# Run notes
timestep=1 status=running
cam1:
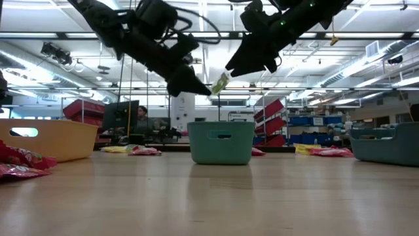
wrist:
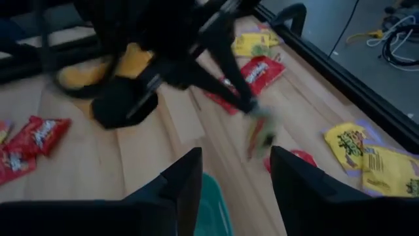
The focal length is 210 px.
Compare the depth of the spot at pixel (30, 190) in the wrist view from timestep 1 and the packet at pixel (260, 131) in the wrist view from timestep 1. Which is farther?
The spot at pixel (30, 190) in the wrist view from timestep 1

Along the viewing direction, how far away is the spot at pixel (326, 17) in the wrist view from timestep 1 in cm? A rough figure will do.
Roughly 211 centimetres

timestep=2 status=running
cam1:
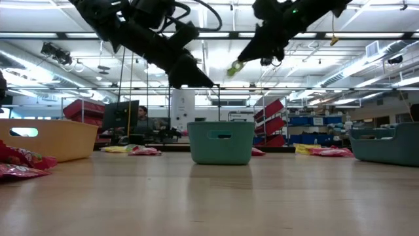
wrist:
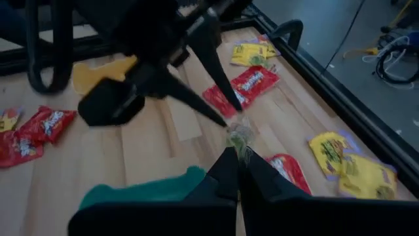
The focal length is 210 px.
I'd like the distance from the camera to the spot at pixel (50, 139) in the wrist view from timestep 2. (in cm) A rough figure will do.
Roughly 36 centimetres

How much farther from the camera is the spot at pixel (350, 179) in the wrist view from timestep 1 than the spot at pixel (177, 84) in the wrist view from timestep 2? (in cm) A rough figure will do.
10 centimetres

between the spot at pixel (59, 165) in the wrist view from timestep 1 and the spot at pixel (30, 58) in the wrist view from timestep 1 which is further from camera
The spot at pixel (30, 58) in the wrist view from timestep 1

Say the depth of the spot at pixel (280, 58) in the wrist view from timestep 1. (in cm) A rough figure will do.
Roughly 44 centimetres

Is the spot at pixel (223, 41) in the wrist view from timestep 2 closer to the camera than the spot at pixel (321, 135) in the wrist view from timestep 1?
No

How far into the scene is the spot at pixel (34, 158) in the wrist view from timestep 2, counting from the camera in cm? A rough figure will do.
Roughly 35 centimetres

